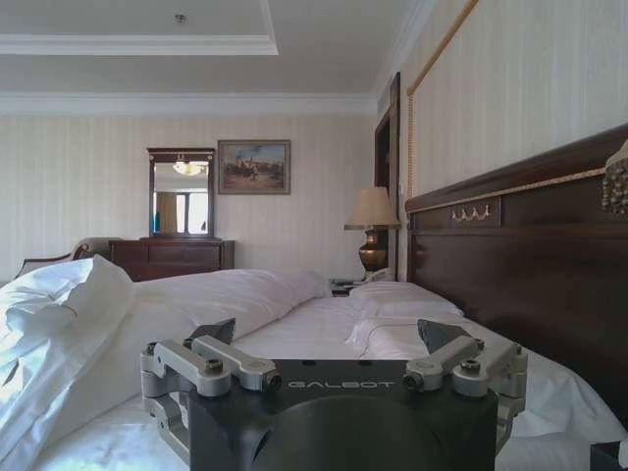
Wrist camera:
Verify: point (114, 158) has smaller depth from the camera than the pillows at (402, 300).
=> no
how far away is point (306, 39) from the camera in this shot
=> 304.5 cm
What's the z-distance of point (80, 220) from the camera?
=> 425.5 cm
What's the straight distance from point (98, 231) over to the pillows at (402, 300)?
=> 379.5 cm
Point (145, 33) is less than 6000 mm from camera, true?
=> yes
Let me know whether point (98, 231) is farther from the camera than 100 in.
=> yes
